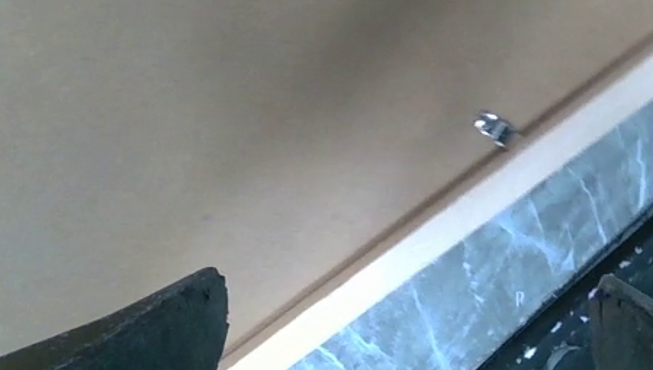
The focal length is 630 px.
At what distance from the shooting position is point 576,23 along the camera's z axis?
231 millimetres

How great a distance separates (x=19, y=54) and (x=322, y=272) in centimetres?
12.8

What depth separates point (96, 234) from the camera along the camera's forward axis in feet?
0.801

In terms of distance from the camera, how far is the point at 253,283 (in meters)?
0.253

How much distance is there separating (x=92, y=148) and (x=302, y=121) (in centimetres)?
7.3

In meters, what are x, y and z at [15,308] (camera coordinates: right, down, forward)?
(-0.113, 0.046, 0.250)

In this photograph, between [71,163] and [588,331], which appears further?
[588,331]

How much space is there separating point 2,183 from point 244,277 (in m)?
0.089

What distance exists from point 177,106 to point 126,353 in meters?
0.139

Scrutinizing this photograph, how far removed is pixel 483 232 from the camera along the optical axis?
0.252m

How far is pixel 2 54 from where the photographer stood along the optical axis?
0.742 feet

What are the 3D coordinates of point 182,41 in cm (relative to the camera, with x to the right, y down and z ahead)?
(-4.8, -4.9, 22.7)

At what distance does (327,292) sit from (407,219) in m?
0.043

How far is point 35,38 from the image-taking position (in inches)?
8.88

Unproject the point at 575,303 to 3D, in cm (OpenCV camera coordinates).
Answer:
(11.1, 5.3, 26.4)

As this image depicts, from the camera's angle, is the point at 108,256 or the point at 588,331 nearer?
the point at 108,256

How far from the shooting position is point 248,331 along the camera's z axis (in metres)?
0.258

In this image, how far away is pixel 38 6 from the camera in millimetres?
223

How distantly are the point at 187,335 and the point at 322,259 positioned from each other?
0.124 meters

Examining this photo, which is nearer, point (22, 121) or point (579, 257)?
point (22, 121)

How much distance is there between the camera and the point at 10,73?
0.228 m
